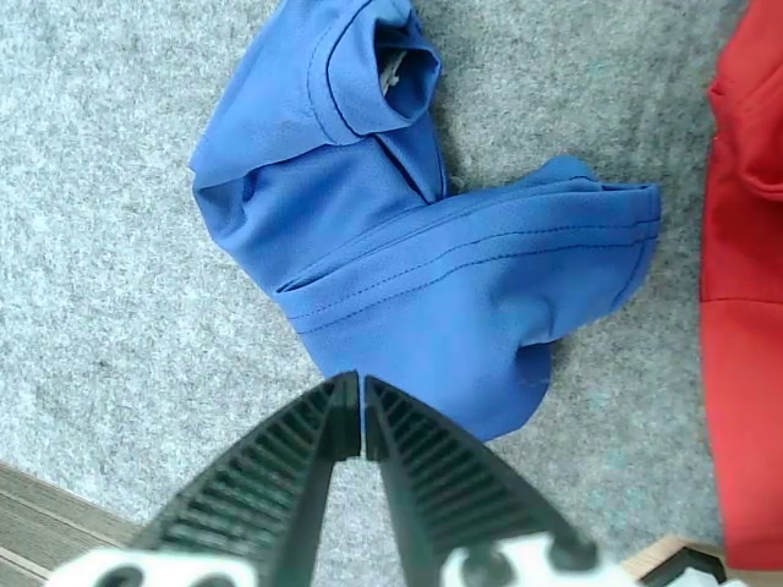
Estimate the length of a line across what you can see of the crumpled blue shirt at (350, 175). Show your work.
True size ≈ 16.4 cm
Endpoints: (229, 85), (564, 335)
Apparent size = √((564 − 229)² + (335 − 85)²) = 418 px
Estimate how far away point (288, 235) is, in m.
0.212
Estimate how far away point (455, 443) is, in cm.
10.4
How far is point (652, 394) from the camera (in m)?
0.215
